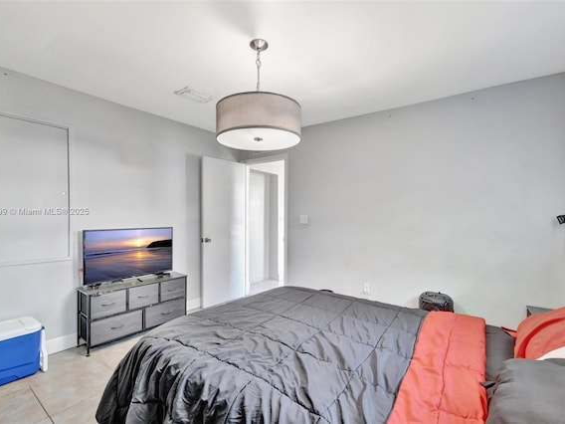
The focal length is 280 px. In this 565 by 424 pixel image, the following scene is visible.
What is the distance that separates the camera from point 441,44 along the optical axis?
6.52 ft

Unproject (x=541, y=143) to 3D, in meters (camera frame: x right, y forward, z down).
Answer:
(2.26, 2.43, -0.59)

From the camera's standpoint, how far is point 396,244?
3132 millimetres

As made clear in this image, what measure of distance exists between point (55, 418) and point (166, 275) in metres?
1.68

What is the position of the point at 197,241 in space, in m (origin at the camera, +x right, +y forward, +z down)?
(-1.22, 3.93, 0.42)

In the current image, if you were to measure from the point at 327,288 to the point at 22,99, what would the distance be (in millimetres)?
3746

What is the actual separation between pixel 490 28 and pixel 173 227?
11.9 feet

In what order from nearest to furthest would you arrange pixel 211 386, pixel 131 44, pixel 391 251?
pixel 211 386, pixel 131 44, pixel 391 251

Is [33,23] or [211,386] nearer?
[211,386]

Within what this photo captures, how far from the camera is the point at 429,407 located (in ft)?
3.18

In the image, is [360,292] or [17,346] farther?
[360,292]

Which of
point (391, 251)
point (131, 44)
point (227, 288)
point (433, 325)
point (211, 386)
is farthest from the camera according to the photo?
point (227, 288)

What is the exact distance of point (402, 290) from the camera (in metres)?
3.07

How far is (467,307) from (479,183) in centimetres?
120

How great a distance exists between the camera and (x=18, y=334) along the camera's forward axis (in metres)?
2.15

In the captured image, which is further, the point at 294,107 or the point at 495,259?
the point at 495,259

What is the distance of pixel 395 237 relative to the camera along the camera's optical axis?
3.14 m

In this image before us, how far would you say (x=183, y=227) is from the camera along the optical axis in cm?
375

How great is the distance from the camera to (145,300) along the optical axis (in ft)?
9.70

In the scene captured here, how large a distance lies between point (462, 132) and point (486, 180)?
0.53 metres

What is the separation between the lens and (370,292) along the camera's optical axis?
10.8 feet

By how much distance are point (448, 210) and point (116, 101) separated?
3.71 m

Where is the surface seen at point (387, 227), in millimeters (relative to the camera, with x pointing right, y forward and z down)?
(1210, 3194, 180)
